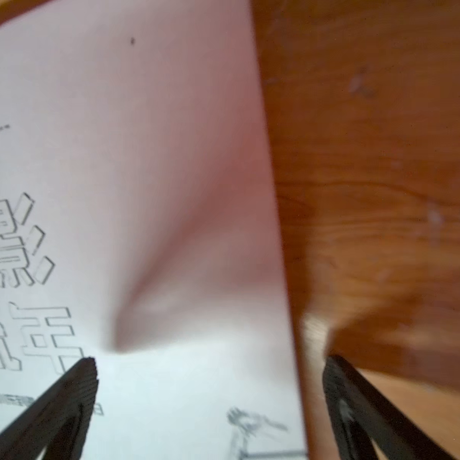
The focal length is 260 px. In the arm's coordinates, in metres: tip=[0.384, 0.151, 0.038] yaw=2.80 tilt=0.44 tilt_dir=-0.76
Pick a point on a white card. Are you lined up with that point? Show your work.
White card: pixel (62, 160)
Spot straight below the gripper: (216, 367)
Offset right in the image ~ -0.057 m
Offset up in the image ~ 0.070 m
Image right, in the arm's axes = (cos(yaw), sin(yaw)) = (cos(2.80), sin(2.80)) = (-0.942, 0.335)
Image up, in the arm's axes = (-sin(yaw), cos(yaw)) = (-0.335, -0.942)
Move = offset right * image right + offset up * image up = -0.057 * (-0.942, 0.335) + 0.070 * (-0.335, -0.942) = (0.030, -0.085) m
New position = tip + move = (0.384, 0.151) + (0.030, -0.085) = (0.414, 0.066) m
Distance to move = sqrt(0.030**2 + (-0.085)**2) = 0.090 m
Lined up (within 0.02 m)? 0.090 >= 0.02, so no
